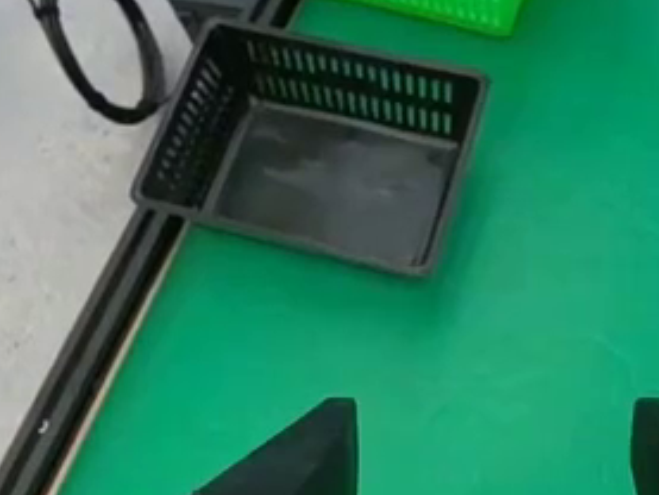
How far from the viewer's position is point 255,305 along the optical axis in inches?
16.42

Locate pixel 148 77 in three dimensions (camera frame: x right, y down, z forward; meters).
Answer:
(-0.328, -0.312, 1.508)

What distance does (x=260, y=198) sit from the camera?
0.44 meters

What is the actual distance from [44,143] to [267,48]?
123.7 cm

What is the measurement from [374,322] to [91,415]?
6.00 inches

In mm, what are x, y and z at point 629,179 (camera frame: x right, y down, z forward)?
(163, -37, 407)

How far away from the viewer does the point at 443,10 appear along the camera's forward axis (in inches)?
17.61

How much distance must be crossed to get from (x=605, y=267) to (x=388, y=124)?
143 mm

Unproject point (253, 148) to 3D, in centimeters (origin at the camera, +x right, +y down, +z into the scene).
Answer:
(-4.1, -5.5, 45.0)

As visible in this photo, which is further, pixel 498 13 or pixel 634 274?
pixel 498 13

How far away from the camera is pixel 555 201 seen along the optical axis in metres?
0.41

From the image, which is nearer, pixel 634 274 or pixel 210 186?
pixel 634 274

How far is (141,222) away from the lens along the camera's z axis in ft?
1.41

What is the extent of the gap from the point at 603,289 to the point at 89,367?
265mm

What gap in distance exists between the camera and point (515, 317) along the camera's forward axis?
1.275 ft

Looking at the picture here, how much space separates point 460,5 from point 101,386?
28.2 cm

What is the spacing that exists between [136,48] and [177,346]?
1241 millimetres

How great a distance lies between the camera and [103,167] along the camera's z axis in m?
1.50

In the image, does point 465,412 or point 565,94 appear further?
point 565,94

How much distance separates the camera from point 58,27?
4.238 ft

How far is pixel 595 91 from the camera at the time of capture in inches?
16.95
